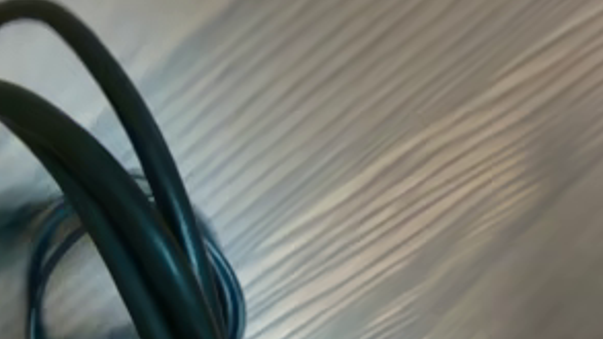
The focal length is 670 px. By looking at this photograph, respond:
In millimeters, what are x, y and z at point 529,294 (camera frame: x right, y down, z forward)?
(128, 72, 388)

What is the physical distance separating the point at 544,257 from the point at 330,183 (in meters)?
0.135

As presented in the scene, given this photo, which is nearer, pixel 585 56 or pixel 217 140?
pixel 217 140

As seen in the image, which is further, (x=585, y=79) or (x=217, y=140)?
(x=585, y=79)

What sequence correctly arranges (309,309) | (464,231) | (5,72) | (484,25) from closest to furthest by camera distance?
(5,72)
(309,309)
(464,231)
(484,25)

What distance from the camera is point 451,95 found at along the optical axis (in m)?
0.395

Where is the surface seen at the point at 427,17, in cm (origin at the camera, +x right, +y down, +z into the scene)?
(7.0, -8.6, 39.9)

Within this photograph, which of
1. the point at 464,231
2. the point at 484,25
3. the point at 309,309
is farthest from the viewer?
the point at 484,25

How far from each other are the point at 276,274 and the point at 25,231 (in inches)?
4.99

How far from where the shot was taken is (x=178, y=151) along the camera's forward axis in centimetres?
33.9

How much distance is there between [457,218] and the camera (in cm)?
38.3

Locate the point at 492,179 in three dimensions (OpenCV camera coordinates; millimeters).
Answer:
(108, 7, 394)

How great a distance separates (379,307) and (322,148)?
0.090 meters

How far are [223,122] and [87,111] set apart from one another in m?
0.069

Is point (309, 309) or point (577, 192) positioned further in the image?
point (577, 192)

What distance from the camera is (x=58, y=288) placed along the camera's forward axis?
0.307 meters

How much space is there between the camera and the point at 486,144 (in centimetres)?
39.7

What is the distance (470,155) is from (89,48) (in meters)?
0.217

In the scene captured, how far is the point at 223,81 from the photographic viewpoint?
35.3 cm

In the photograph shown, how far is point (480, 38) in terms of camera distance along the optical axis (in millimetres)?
409

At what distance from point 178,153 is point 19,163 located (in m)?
0.078

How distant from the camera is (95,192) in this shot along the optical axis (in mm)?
92

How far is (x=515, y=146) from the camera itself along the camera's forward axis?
403 millimetres
